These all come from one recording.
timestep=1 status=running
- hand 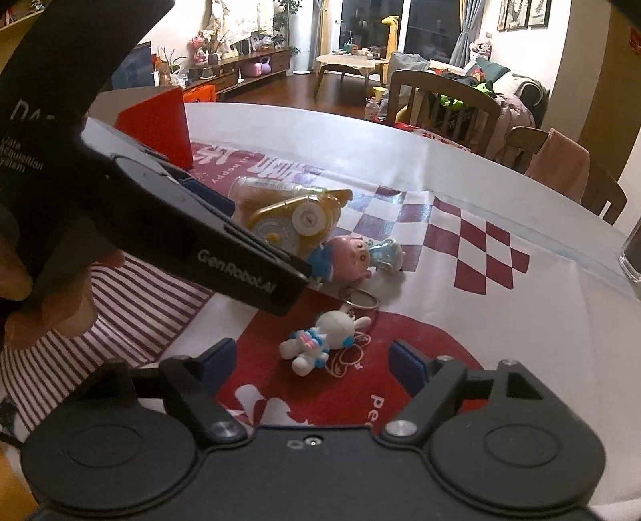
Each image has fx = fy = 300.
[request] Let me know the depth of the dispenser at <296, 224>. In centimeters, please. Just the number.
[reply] 20.9
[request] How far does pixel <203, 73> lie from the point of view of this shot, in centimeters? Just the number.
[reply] 241.2
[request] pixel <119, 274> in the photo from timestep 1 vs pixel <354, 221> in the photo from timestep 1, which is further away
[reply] pixel <354, 221> in the photo from timestep 1
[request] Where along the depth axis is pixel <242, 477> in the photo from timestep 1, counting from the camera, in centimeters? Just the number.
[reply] 4.3
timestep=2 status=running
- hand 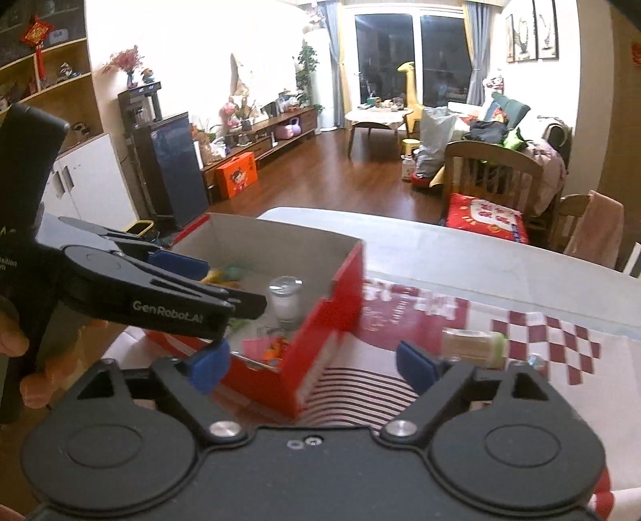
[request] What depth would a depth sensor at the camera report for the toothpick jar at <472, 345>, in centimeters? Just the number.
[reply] 30.7
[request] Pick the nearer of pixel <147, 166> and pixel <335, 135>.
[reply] pixel <147, 166>
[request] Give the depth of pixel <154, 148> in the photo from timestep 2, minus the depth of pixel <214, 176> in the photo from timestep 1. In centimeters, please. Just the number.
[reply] 149.2
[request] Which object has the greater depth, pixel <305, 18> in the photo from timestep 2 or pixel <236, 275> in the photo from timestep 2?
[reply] pixel <305, 18> in the photo from timestep 2
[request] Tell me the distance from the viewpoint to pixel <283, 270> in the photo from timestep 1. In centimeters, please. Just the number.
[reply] 11.7
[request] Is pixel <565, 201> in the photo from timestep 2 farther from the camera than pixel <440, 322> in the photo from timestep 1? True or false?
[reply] true
